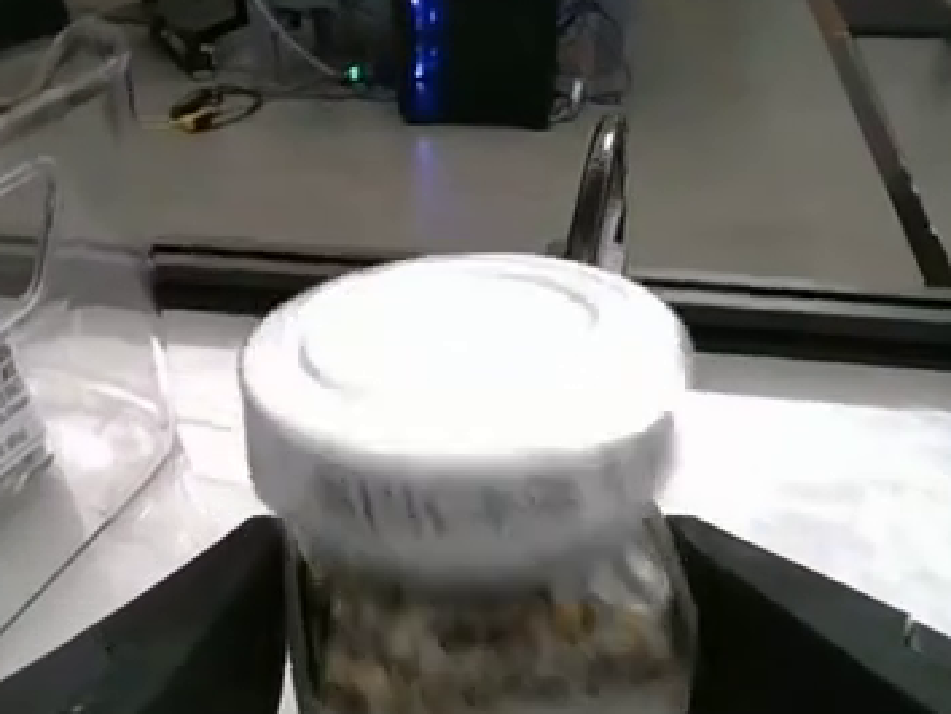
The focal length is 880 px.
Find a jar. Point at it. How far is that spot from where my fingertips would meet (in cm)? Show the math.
Where the fingertips would meet: pixel (481, 550), depth ≈ 10.9 cm
Jar: pixel (466, 382), depth ≈ 8.4 cm
Forward = object depth - fingertip depth = 8.4 - 10.9 = -2.5 cm
Right of the fingertips ≈ -0.4 cm
Down from the fingertips ≈ -2.0 cm
Distance = √(forward² + right² + down²) = √((-2.5)² + (-0.4)² + (-2.0)²) = 3.2 cm
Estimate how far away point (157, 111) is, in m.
2.77
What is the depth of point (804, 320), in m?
0.26
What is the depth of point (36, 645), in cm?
20.4
